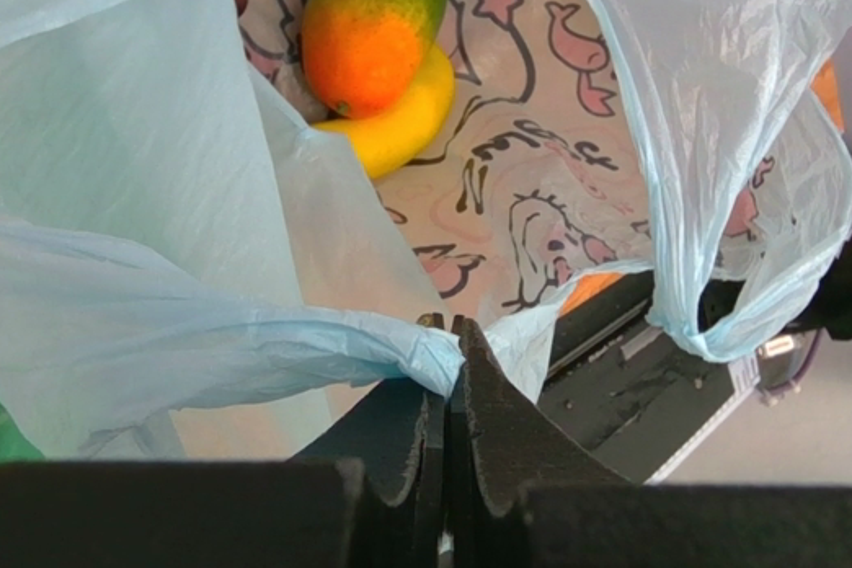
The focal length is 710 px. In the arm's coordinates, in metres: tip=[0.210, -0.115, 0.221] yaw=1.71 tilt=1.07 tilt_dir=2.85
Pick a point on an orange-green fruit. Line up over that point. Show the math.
Orange-green fruit: at (372, 15)
Going straight down, the gripper lands at: (189, 301)
Offset right in the picture ≈ 0.077 m
Offset up in the picture ≈ 0.135 m
Picture right, in the arm's axes = (cos(yaw), sin(yaw)) = (cos(1.71), sin(1.71)) = (-0.139, 0.990)
Picture up, in the arm's axes = (-sin(yaw), cos(yaw)) = (-0.990, -0.139)
Move = offset right × picture right + offset up × picture up = 0.077 × (-0.139, 0.990) + 0.135 × (-0.990, -0.139) = (-0.144, 0.057) m
Target = tip + move = (0.210, -0.115) + (-0.144, 0.057) = (0.066, -0.058) m
Distance to move = √((-0.144)² + 0.057²) = 0.155 m
Lined up before moving (within 0.02 m)? 0.155 ≥ 0.02, so no
